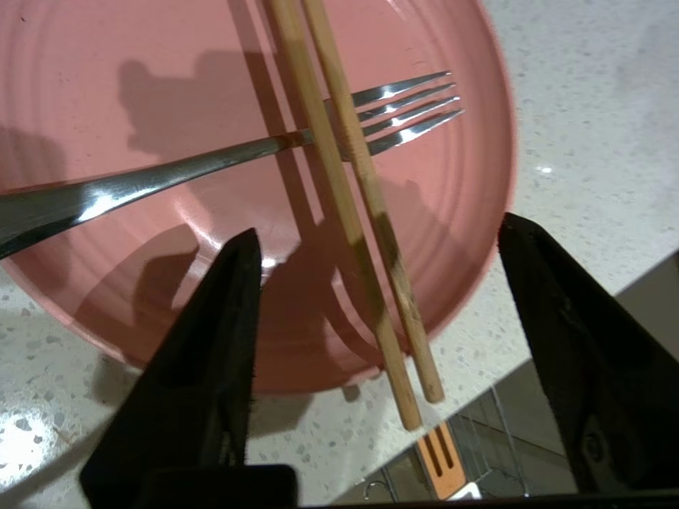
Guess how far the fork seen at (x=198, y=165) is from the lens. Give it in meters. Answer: 0.158 meters.
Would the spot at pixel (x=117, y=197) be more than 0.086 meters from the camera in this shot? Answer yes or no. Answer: Yes.
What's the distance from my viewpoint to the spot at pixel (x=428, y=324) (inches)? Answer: 6.7 inches.
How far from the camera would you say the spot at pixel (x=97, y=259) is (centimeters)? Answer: 14.5 centimeters.
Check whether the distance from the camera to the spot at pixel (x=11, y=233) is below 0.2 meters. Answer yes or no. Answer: Yes.
